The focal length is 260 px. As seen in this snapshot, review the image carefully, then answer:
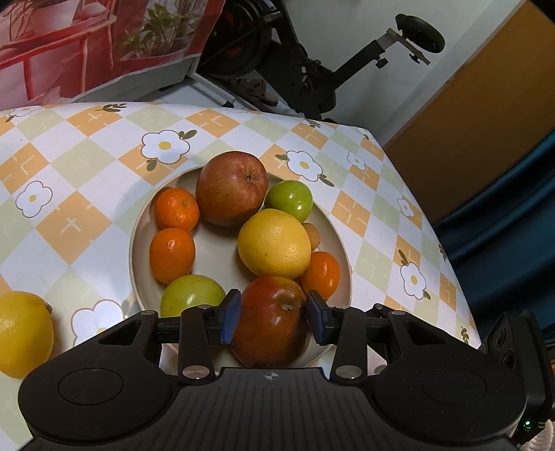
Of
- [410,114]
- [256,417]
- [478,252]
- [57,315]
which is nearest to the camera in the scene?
[256,417]

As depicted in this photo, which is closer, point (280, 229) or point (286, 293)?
point (286, 293)

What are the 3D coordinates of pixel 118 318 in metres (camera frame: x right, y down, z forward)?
(-0.115, 0.062, 0.162)

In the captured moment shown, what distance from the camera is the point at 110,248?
183 millimetres

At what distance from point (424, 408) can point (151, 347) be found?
0.084 meters

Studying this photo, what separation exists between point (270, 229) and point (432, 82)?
1246mm

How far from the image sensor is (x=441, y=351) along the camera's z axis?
0.061 m

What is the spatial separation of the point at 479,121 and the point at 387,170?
42.0cm

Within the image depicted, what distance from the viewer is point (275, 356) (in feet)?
0.440

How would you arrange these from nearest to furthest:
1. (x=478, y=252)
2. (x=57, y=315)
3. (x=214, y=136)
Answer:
(x=57, y=315) < (x=214, y=136) < (x=478, y=252)

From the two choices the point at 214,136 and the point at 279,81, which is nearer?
the point at 214,136

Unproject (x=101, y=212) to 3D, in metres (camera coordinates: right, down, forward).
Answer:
(-0.150, -0.019, 0.192)

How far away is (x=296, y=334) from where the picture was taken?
0.453ft

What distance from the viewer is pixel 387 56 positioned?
3.021 ft

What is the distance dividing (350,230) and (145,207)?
0.234 m

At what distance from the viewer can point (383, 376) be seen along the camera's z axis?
56mm

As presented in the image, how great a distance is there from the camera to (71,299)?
14.9 centimetres

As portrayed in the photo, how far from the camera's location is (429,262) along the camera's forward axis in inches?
14.10

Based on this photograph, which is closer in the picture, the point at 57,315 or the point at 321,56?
the point at 57,315

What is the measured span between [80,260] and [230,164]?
146 mm

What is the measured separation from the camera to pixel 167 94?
99.0cm

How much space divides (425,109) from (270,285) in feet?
2.371

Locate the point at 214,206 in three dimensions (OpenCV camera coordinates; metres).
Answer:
(-0.045, -0.022, 0.200)
